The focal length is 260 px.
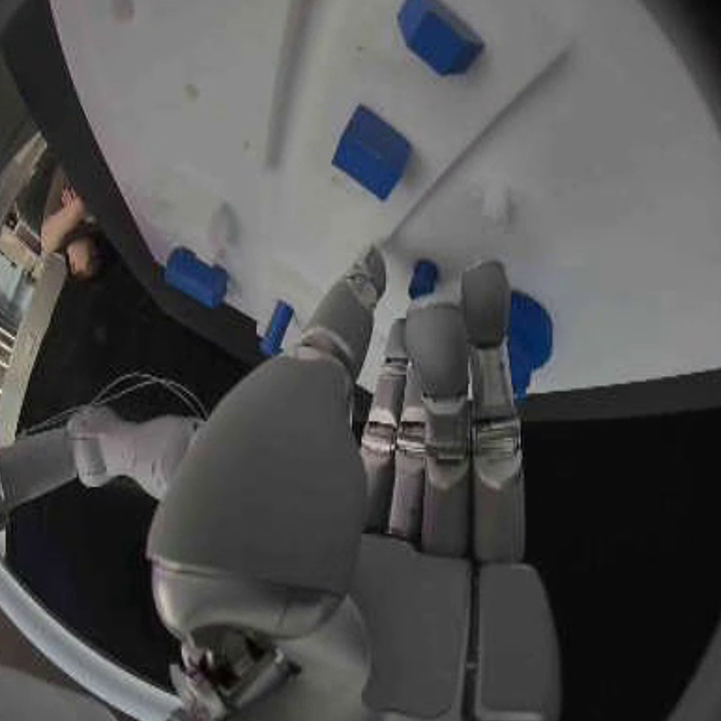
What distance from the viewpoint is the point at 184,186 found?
0.13 metres

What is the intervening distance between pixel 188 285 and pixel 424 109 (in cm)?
22.0

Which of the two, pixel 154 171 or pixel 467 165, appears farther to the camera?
pixel 154 171

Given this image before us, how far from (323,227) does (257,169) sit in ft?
0.14

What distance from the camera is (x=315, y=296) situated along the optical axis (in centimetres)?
18.5

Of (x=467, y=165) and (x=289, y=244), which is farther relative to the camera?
(x=289, y=244)

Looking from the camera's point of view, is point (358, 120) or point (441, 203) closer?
point (358, 120)

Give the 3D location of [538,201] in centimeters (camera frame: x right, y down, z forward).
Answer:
(7.1, -5.1, 8.0)

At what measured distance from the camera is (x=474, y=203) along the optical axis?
9.4 centimetres

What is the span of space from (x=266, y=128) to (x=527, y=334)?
0.484 ft

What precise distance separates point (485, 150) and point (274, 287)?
16.3cm

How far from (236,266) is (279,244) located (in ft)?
0.23

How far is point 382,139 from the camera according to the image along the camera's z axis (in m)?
0.07

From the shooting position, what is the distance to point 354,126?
6.9 cm

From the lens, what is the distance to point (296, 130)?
92 mm

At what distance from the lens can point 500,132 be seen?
0.07 meters

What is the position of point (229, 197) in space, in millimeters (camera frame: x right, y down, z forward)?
(-80, -84, 135)

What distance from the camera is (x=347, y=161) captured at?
7.4 centimetres

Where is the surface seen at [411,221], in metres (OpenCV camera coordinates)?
(0.025, -0.053, 0.115)

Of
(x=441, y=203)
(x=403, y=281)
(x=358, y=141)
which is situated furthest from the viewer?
(x=403, y=281)

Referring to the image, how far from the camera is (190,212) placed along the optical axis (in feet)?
0.48

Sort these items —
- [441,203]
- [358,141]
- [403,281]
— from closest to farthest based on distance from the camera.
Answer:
[358,141] → [441,203] → [403,281]

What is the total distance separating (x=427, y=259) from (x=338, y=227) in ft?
0.16
